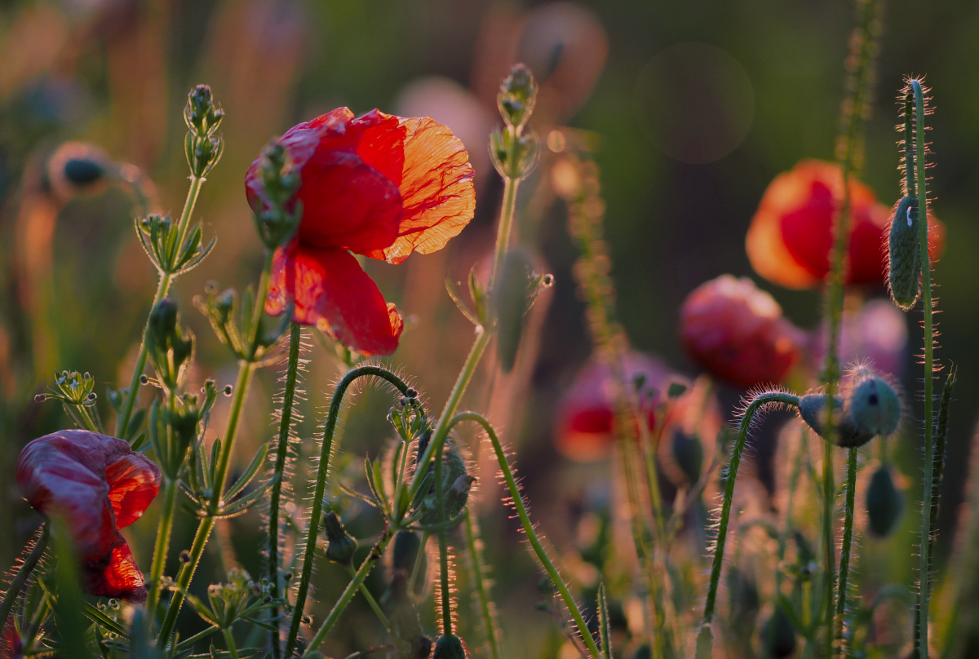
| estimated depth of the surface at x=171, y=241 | 0.29 m |
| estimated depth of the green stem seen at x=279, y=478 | 0.28 m |
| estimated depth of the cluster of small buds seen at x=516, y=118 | 0.26 m |
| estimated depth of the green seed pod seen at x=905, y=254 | 0.29 m |
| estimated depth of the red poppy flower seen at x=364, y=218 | 0.28 m |
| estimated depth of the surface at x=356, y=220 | 0.28 m |
